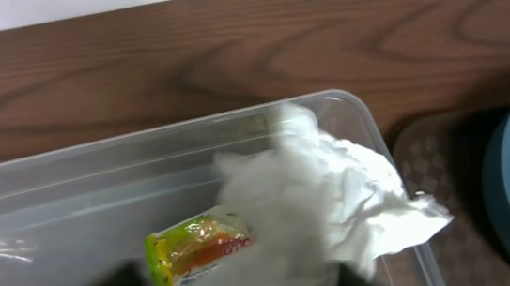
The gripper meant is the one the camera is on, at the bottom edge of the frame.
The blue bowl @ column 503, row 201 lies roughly 8.7 inches from the fingertips.
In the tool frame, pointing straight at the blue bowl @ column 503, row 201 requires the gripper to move down.
